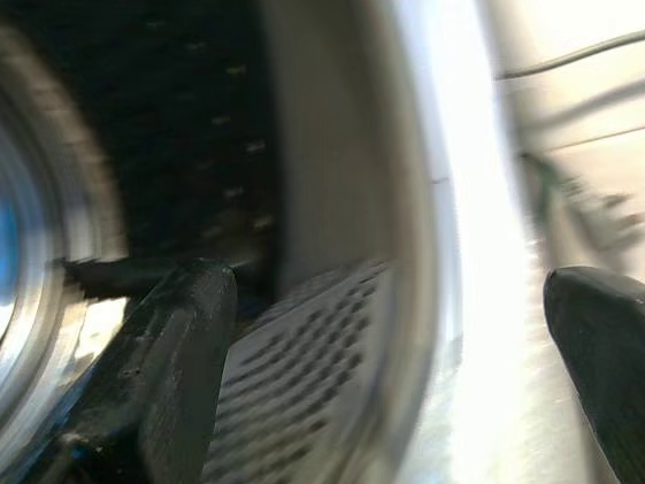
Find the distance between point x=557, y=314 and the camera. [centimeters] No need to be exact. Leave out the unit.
10
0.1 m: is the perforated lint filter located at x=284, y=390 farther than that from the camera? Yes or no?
yes
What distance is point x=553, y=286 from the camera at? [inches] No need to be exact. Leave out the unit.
4
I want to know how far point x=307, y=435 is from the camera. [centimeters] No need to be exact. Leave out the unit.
16
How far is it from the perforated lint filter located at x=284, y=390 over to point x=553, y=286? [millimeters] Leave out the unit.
123
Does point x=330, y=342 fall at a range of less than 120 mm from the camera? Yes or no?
no
